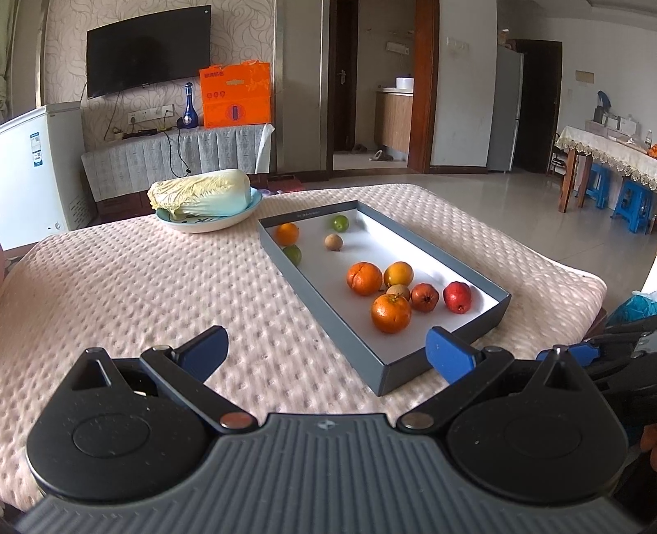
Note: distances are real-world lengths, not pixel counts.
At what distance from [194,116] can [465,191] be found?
7.094 ft

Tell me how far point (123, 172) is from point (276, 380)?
1.82m

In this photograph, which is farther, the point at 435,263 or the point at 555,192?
the point at 555,192

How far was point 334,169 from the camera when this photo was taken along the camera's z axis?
8.745 feet

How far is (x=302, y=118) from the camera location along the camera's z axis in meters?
2.08

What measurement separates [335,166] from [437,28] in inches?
64.50

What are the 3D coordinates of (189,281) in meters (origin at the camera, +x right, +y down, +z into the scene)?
(-0.177, 0.031, 0.368)

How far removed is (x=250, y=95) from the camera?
153.2cm

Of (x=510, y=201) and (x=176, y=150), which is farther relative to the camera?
(x=510, y=201)

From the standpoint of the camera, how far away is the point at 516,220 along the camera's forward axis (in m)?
1.92

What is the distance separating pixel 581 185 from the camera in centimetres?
215.8

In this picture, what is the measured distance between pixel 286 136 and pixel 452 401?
226.4 cm

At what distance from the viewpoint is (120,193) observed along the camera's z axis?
154.1 cm

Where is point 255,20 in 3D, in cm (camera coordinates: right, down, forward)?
(-50.1, -165.4, 162.4)

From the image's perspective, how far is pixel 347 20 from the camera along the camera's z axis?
2.72 meters

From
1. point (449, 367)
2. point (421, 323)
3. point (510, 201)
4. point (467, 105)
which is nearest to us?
point (449, 367)

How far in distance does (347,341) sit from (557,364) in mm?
193

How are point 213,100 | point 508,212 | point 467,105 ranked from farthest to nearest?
point 467,105 > point 508,212 > point 213,100

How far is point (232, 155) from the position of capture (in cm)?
168.3

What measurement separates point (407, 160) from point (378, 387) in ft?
10.12

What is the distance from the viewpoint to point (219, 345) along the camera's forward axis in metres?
0.13

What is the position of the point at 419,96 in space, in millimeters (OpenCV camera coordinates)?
(825, -1455, 2413)

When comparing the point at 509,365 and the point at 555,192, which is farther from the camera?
the point at 555,192
